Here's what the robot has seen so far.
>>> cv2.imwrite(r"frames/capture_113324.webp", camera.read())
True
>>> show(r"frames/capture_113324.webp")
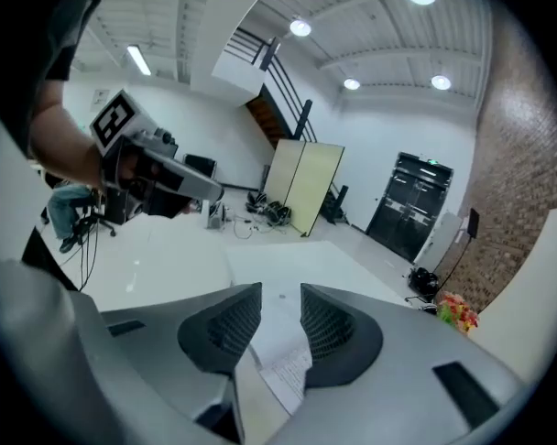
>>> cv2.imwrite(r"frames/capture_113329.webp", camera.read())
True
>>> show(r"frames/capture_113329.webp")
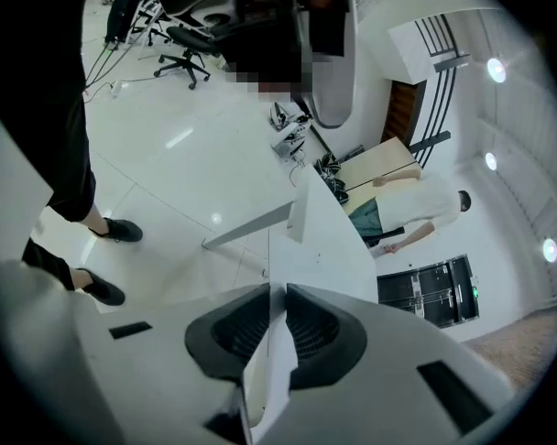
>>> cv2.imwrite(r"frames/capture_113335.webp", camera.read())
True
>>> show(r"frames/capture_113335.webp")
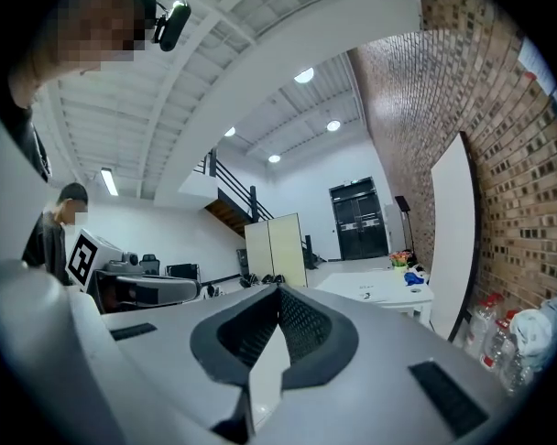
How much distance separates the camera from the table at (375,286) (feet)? 2.7 ft.
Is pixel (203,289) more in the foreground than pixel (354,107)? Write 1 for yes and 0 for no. 1
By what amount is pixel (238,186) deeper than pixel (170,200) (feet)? 6.7 ft.
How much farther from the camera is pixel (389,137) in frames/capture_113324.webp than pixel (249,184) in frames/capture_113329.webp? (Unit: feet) 8.1 ft.
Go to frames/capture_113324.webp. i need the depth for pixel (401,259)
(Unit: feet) 11.4 ft.
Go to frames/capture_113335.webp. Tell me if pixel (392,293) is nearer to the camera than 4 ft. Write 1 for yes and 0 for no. 1
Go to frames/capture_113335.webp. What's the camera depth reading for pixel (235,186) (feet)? 14.5 ft.
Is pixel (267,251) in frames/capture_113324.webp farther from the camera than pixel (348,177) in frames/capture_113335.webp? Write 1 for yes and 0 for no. 0
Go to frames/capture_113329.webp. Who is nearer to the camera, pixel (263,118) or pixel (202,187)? Pixel (202,187).
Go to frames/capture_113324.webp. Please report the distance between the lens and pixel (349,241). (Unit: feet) 11.4 ft.
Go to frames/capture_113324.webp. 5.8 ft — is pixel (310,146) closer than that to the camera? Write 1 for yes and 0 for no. 0
